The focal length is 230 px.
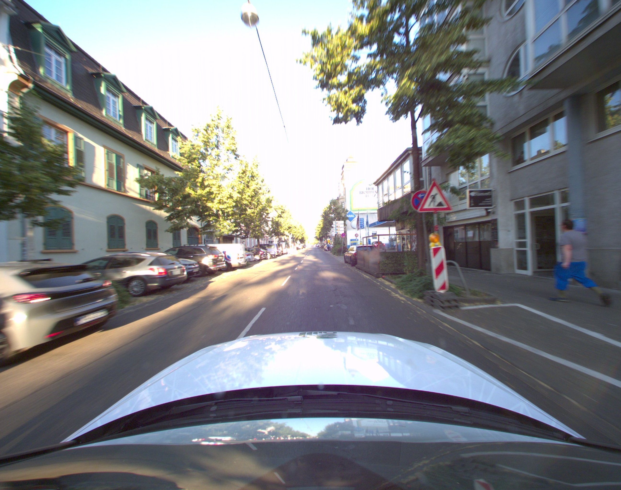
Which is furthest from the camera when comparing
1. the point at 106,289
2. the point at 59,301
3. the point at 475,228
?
the point at 475,228

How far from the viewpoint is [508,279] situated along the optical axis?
8093 mm

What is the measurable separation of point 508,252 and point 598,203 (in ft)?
10.5

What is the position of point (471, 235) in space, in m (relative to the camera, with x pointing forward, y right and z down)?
(11.32, 7.62, -0.40)

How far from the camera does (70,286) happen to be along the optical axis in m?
3.90

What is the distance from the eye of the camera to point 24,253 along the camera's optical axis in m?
9.87

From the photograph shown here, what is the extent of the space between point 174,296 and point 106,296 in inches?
142

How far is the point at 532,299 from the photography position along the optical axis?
5403 mm

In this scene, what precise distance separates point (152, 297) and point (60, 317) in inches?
179

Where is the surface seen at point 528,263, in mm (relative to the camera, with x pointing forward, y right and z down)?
(8625, 7941, 735)

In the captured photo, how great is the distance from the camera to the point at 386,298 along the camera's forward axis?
256 inches

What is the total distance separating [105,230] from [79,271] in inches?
485

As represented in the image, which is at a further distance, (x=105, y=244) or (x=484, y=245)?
(x=105, y=244)

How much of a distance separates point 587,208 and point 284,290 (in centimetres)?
934

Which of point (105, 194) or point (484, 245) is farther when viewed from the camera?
point (105, 194)

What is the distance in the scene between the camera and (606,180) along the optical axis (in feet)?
20.5

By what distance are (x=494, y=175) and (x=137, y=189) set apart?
2105 cm

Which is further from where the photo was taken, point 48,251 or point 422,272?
point 48,251

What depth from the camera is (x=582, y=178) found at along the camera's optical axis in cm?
682

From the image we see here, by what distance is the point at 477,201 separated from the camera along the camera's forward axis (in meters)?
9.44

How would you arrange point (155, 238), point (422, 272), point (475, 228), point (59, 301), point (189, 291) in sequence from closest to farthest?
point (59, 301), point (422, 272), point (189, 291), point (475, 228), point (155, 238)

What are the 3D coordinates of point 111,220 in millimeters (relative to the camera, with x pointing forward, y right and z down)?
(14180, -12409, -1418)

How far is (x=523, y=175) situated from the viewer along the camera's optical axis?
8.72 metres
